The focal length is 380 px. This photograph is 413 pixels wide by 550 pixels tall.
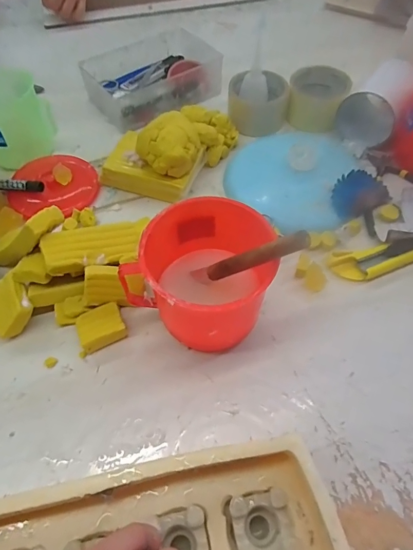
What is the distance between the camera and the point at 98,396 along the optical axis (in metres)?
0.361

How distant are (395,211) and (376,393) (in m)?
0.235

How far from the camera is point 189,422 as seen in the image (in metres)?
0.346

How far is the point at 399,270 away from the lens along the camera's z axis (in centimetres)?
42.4

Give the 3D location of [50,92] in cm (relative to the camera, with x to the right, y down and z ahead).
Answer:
(-32.6, -38.1, 78.6)

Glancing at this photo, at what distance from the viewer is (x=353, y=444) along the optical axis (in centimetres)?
33.6

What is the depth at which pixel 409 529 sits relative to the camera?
30.2 cm

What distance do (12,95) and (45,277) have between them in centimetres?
26.8

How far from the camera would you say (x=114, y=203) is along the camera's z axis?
1.636 ft

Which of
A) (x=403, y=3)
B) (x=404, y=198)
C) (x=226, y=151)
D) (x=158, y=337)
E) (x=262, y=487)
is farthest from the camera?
(x=403, y=3)

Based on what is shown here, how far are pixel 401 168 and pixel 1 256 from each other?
519 mm

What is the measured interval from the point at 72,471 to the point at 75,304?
15.6cm

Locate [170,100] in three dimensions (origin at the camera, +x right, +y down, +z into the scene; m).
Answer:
(-0.056, -0.272, 0.587)

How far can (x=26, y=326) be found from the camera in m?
0.394

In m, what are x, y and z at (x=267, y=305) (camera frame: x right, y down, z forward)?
(0.066, 0.033, 0.410)

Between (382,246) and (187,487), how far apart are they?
0.329 metres

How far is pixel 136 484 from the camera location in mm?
258

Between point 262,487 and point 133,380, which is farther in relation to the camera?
point 133,380

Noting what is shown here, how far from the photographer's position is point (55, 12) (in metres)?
0.742

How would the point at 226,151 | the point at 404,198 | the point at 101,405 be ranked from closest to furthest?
1. the point at 101,405
2. the point at 404,198
3. the point at 226,151

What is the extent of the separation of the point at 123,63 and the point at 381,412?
63.2 cm

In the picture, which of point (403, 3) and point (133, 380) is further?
point (403, 3)

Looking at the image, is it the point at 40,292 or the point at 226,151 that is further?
the point at 226,151
